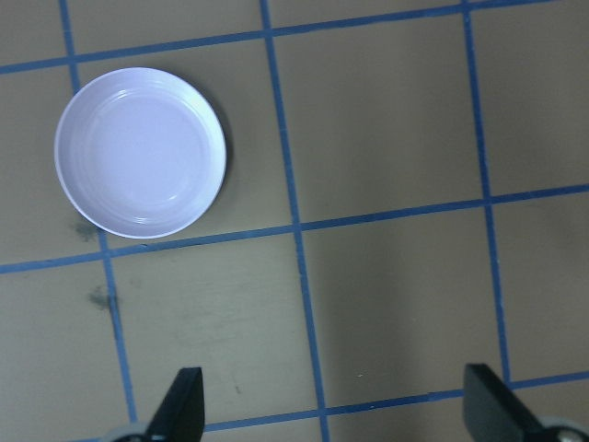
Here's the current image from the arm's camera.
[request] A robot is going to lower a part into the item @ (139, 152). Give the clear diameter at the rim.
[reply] About 0.188 m
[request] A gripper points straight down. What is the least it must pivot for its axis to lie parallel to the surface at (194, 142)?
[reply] About 86°
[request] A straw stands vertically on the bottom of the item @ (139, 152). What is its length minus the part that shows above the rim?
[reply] About 0.022 m
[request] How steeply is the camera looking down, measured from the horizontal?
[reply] About 86°
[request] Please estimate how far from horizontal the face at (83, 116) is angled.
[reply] About 36°
